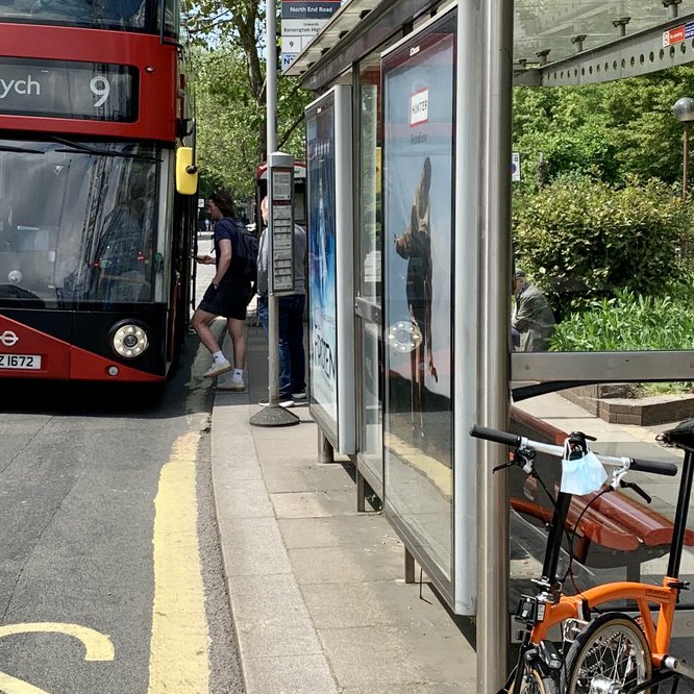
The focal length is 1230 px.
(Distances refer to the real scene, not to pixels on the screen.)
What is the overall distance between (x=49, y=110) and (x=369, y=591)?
6213 mm

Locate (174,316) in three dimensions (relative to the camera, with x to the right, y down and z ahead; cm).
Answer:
(-180, -32, 1269)

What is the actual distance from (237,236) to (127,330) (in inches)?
72.0

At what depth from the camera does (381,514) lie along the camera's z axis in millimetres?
6789

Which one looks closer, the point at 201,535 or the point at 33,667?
the point at 33,667

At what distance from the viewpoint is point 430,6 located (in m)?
4.49

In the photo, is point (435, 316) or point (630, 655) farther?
point (435, 316)

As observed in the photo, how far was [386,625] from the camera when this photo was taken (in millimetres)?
4919

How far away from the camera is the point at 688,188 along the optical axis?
442 cm

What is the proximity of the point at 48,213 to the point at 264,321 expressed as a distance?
26.3 ft

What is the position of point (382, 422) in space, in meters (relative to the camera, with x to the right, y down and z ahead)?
(0.16, 0.34, 5.54)

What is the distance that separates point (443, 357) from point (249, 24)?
20586mm

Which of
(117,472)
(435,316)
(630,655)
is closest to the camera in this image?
(630,655)

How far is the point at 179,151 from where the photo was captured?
10416 mm

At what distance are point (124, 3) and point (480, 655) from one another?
7.69 metres

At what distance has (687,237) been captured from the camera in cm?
454

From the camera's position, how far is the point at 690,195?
4421 mm

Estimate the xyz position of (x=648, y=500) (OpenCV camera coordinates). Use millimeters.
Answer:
(1109, 564, 4634)

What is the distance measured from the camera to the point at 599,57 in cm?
659

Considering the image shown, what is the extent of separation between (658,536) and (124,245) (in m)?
6.93

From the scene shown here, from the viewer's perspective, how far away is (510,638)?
4064mm

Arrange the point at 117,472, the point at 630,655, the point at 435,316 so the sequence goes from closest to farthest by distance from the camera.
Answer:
the point at 630,655, the point at 435,316, the point at 117,472
